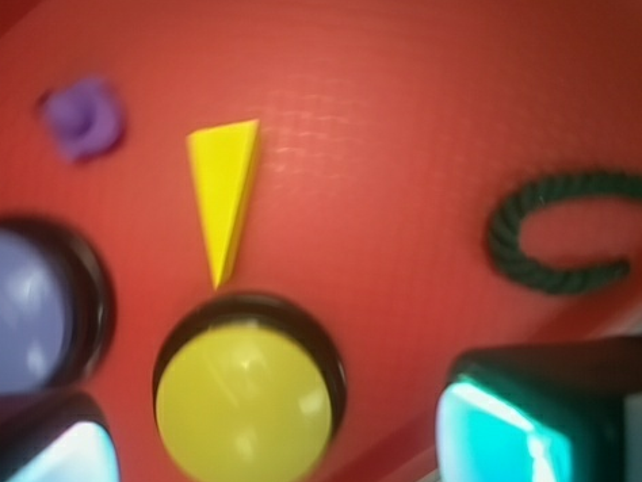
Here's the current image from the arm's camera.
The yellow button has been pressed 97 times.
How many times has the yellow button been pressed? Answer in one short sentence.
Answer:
The yellow button has been pressed 97 times.
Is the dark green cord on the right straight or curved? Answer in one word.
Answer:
Curved
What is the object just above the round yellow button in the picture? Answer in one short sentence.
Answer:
It is a yellow wedge-shaped piece that narrows to a point.
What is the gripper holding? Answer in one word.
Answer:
Nothing
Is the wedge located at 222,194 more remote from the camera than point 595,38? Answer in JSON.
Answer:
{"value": false}
